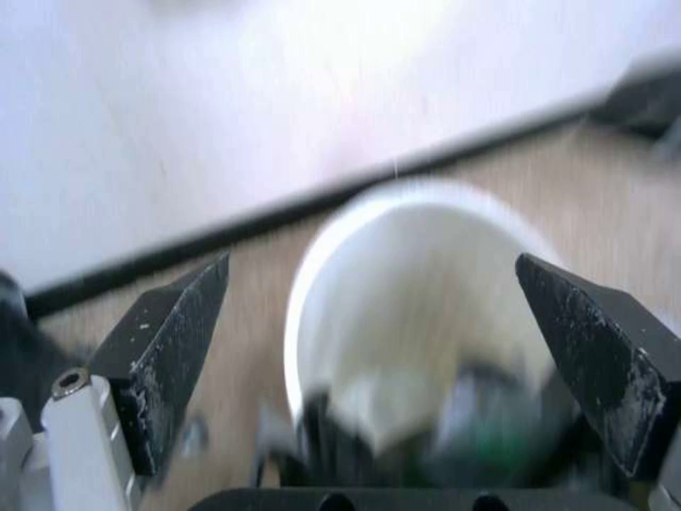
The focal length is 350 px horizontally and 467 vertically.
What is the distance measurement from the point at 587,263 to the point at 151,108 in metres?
0.746

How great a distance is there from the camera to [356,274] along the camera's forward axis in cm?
36.8

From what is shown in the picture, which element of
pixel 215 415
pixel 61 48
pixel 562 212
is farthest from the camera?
pixel 562 212

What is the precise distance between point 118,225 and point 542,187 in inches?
31.39

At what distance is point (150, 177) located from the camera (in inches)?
19.85

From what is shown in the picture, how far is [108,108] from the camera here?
42.8 cm

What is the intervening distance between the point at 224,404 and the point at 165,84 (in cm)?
34.9

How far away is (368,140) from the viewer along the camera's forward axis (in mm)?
618

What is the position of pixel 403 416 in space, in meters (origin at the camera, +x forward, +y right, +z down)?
(0.492, 0.088, 0.168)

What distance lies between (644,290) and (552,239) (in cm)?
15.9

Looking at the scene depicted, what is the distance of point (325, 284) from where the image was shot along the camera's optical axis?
12.93 inches

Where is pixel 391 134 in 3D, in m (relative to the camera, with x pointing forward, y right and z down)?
(0.629, 0.092, -0.169)

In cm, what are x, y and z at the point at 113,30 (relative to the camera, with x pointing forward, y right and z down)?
(38.2, -25.4, -19.2)

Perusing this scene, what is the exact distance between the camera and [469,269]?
37.3 cm

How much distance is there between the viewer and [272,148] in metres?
0.554

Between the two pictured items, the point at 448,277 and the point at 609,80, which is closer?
the point at 448,277

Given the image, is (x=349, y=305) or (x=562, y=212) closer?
(x=349, y=305)

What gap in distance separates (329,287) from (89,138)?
1.171 ft

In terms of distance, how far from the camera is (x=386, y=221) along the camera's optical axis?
34.5 cm

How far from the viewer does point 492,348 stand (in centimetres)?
38.2

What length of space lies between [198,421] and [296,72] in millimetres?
411

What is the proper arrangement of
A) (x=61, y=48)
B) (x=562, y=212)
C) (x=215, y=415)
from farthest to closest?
(x=562, y=212) > (x=215, y=415) > (x=61, y=48)

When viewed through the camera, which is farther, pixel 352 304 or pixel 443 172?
pixel 443 172
